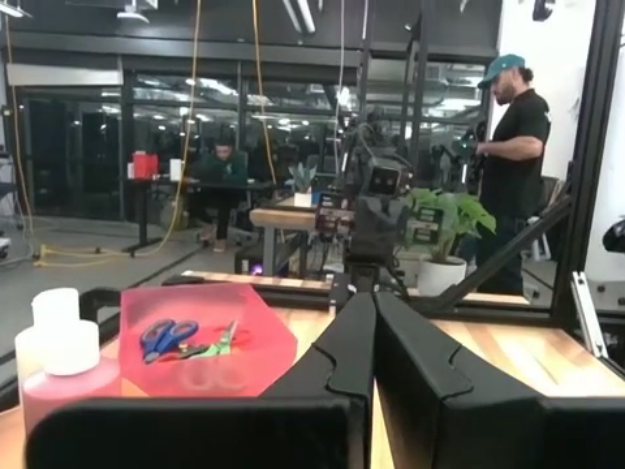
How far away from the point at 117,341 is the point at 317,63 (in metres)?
4.288

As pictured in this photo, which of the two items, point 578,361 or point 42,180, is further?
point 42,180

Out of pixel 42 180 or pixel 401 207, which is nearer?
pixel 401 207

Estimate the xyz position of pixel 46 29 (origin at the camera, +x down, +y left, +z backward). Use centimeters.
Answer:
(-210.6, 272.5, -448.9)

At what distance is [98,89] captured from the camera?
14.990ft

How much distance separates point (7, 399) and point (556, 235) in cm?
82.0

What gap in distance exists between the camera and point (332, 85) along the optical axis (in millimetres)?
4441

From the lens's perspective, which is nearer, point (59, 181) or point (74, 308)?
point (74, 308)

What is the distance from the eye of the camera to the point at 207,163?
158.68 inches

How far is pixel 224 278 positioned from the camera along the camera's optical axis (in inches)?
35.09

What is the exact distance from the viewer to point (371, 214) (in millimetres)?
577

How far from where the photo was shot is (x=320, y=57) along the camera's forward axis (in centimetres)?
441.0

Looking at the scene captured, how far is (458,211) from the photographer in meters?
0.795

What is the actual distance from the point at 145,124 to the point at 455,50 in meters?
3.270

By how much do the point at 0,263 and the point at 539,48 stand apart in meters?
5.015

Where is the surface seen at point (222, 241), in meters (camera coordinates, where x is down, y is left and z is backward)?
(0.072, 0.883, -4.223)

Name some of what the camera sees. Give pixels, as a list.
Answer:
- person (512, 130)

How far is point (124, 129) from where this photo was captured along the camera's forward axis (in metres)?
4.612
